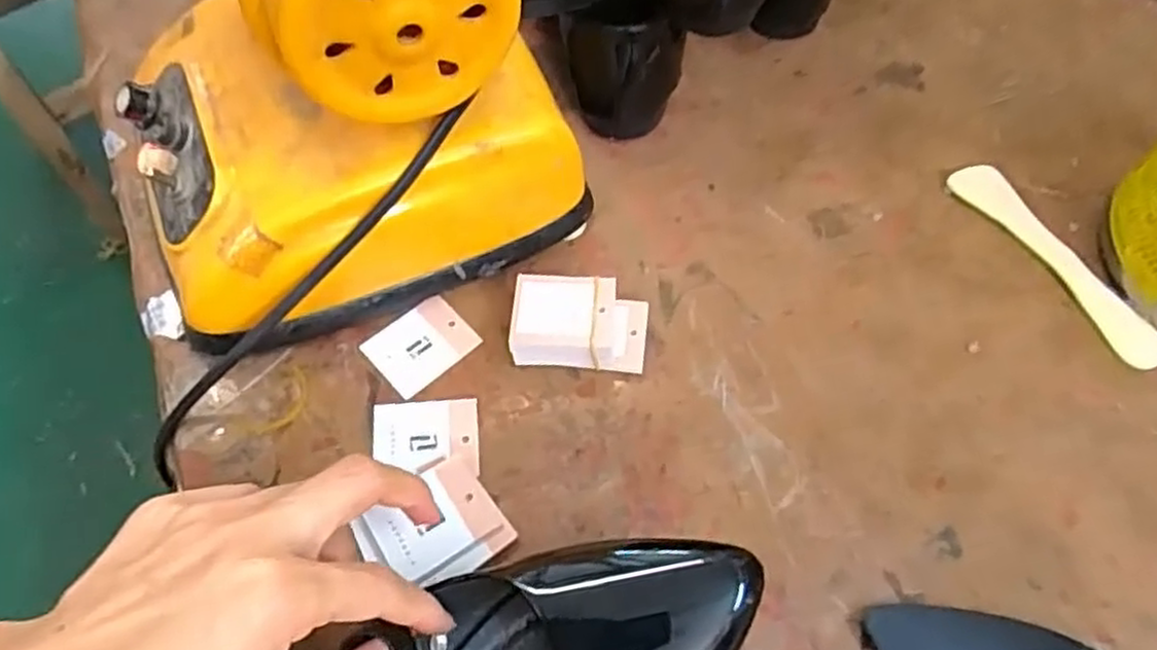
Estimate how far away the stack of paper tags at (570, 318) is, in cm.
38.0
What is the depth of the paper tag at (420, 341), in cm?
38.7
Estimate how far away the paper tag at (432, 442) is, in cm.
36.4
